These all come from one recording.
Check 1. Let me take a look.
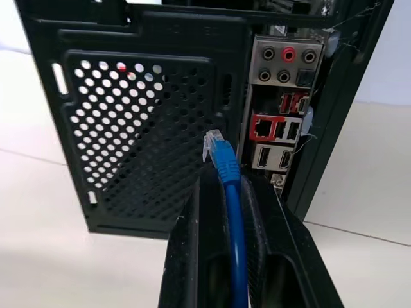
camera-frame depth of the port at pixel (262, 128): 164 millimetres
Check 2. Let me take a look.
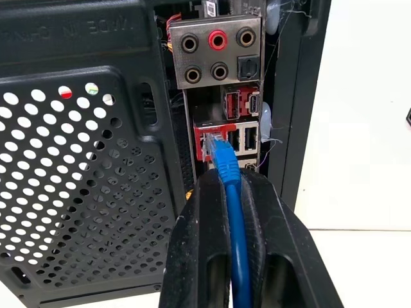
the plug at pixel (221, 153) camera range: 108 millimetres
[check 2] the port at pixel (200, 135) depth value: 122 millimetres
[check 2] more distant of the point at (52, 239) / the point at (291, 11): the point at (52, 239)
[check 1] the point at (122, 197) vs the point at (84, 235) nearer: the point at (122, 197)
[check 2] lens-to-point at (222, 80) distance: 107 millimetres
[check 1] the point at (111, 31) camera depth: 136 millimetres
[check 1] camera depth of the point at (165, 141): 177 millimetres
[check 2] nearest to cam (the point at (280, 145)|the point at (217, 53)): the point at (217, 53)
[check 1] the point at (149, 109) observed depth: 163 millimetres
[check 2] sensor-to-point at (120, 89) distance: 103 millimetres
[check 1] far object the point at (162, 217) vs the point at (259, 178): the point at (162, 217)
